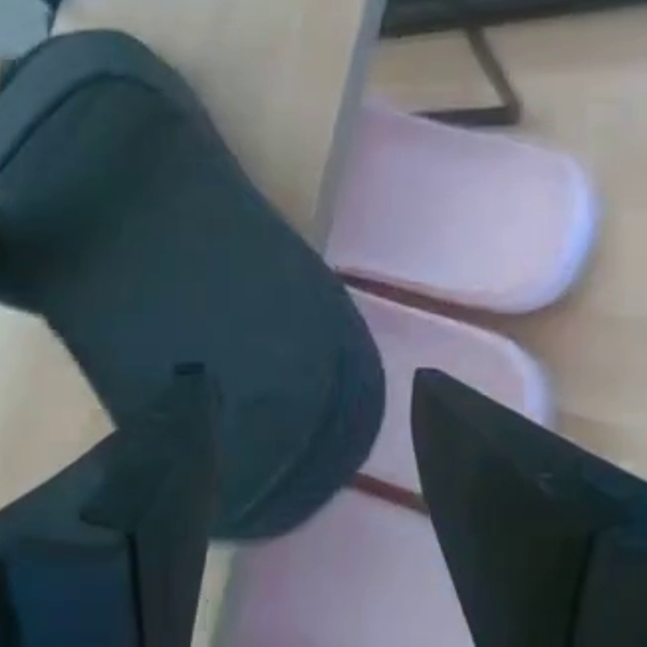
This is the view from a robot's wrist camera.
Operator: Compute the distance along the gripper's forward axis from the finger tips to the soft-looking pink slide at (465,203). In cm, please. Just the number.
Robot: 20
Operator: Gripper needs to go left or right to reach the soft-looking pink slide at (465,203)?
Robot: right
